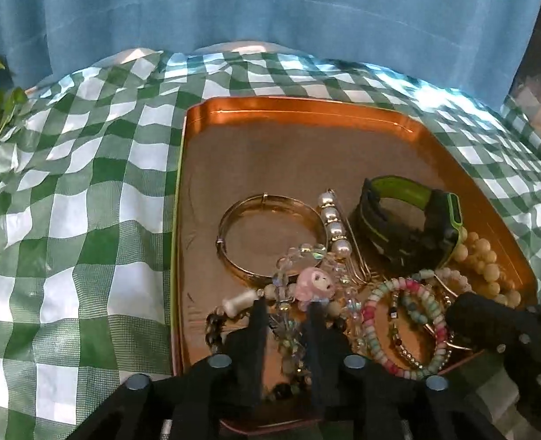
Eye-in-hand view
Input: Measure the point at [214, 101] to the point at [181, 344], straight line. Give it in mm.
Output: Approximately 215 mm.
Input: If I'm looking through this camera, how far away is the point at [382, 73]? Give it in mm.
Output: Approximately 435 mm.
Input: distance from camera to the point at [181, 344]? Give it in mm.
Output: Approximately 112 mm.
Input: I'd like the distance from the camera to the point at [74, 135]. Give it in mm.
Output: Approximately 223 mm.
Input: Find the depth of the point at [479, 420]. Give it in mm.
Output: Approximately 38 mm.
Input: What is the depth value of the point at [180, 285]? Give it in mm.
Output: Approximately 135 mm.
